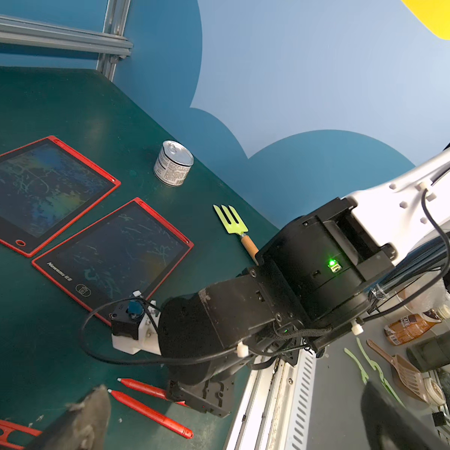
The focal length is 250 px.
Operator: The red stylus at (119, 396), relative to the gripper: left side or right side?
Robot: left
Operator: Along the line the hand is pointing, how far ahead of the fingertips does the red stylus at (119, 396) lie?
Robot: 12.6 centimeters
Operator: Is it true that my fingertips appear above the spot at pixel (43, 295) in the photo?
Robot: no
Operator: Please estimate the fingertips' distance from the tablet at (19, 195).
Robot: 42.7 centimeters
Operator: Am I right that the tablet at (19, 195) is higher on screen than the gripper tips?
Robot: yes
